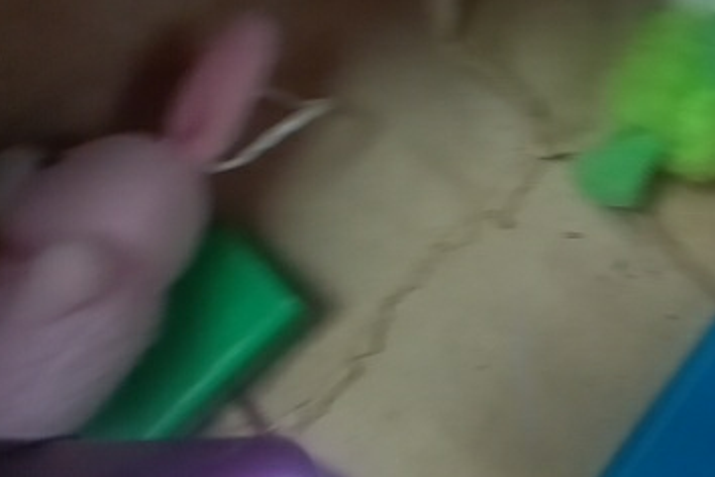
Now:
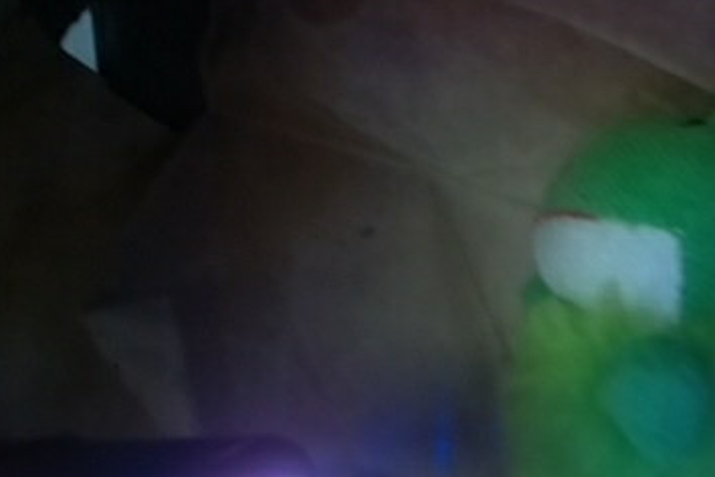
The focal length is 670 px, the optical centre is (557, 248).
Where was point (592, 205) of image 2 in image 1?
out of view
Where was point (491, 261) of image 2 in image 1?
out of view
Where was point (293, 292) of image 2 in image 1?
out of view
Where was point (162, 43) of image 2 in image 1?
out of view
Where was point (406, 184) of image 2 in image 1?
out of view
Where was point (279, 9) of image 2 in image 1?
out of view
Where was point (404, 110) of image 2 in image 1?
out of view
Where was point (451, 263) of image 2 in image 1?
out of view
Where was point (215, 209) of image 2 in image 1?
out of view
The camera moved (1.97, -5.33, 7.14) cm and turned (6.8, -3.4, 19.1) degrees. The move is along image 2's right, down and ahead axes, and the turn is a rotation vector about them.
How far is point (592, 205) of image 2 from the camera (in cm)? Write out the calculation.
Match in image 1: out of view, so can't triangulate
Estimated depth ~ 8.7 cm
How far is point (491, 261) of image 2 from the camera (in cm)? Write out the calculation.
Match in image 1: out of view, so can't triangulate
Estimated depth ~ 11.3 cm
